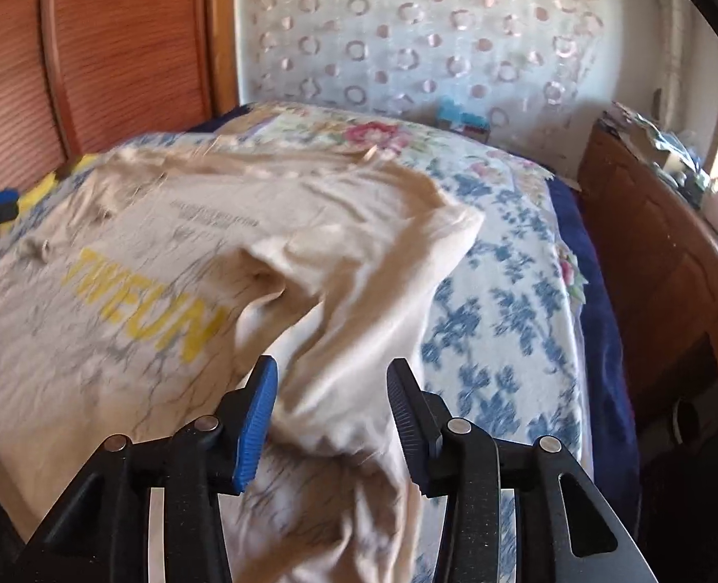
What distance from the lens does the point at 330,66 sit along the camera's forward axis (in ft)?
5.462

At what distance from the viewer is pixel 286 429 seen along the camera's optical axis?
134 millimetres

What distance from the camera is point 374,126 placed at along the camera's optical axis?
3.837ft

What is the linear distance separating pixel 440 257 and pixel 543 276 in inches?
4.50

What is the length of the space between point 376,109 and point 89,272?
2029 mm

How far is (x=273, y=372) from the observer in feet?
0.353

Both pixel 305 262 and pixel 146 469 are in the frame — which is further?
pixel 305 262

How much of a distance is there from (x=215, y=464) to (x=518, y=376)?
18.2cm

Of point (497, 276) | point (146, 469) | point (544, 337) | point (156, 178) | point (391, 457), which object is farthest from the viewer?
point (156, 178)

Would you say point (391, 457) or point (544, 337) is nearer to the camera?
point (391, 457)

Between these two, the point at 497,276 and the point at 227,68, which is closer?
the point at 497,276

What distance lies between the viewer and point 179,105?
3.125 feet

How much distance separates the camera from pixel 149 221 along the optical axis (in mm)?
247

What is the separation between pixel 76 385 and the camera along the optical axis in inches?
5.24

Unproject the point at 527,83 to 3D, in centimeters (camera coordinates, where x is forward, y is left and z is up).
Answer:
(137.9, -103.7, 120.9)

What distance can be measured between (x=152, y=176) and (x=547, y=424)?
0.442 metres

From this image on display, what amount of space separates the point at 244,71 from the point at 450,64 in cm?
143.9

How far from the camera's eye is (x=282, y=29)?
4.966 ft

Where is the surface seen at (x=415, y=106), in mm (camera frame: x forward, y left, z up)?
(1737, -383, 1156)

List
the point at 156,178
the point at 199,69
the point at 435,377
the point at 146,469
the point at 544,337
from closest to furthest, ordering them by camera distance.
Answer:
the point at 146,469 < the point at 435,377 < the point at 544,337 < the point at 156,178 < the point at 199,69

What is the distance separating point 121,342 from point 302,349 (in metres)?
0.122

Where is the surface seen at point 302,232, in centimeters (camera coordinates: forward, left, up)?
(24.4, 4.4, 4.7)

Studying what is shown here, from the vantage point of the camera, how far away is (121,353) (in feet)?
0.512
